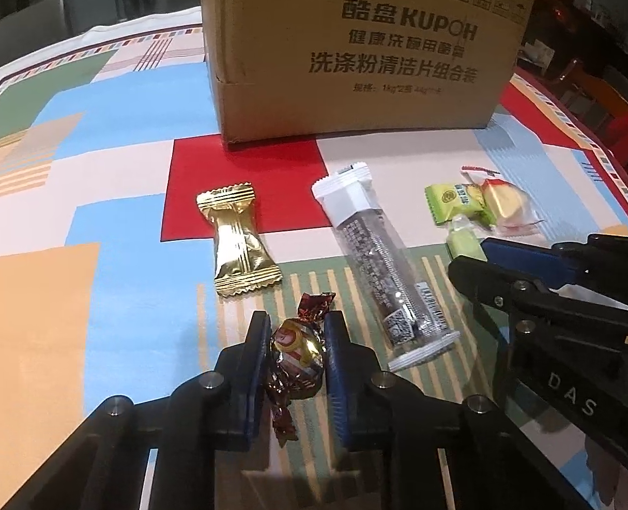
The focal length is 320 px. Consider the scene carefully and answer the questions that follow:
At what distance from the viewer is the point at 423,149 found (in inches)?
8.49

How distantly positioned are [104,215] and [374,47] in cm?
18.6

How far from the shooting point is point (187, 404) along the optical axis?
6.5 cm

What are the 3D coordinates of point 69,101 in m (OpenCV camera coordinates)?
(-0.251, -0.157, 0.226)

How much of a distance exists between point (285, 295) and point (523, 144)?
28.0cm

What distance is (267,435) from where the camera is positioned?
106mm

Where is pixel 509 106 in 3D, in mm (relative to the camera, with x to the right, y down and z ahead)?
(243, -177, 306)

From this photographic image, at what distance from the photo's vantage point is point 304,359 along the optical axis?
10.6 cm

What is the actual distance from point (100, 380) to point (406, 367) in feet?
0.425

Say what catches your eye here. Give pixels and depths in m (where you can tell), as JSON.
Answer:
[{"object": "long dark bar", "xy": [378, 260], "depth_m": 0.139}, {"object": "table", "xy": [16, 302]}, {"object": "gold packet", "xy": [239, 245], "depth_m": 0.142}, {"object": "brown-and-gold wrapped candy", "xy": [294, 348], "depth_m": 0.106}]

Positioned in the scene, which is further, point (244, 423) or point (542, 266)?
point (542, 266)

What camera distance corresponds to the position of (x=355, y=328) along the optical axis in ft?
0.441

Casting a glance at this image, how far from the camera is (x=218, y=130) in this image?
0.203 m

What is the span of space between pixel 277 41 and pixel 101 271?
0.490 ft

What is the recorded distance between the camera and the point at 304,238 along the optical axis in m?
0.158

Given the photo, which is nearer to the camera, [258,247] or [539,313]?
[539,313]

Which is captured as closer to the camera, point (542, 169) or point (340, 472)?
point (340, 472)

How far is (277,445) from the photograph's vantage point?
0.104 m
